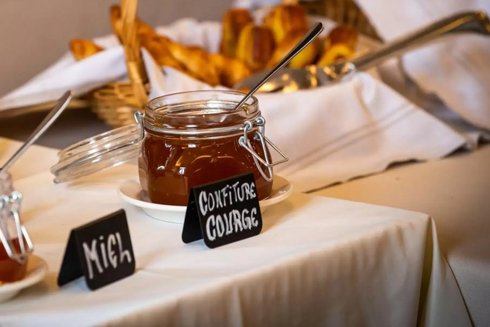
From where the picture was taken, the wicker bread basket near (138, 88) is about 1204 millimeters away.
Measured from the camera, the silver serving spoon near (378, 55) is 1254 millimeters away.
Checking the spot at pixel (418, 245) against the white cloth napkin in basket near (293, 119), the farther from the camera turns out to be the white cloth napkin in basket near (293, 119).
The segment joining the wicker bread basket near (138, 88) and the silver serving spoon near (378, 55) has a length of 242 millimeters.
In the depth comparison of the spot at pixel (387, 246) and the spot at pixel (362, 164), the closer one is the spot at pixel (387, 246).
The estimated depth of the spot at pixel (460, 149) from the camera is 1284 millimeters.
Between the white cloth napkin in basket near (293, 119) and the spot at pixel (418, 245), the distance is 273 millimeters.
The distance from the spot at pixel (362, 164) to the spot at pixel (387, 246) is 296 millimeters.
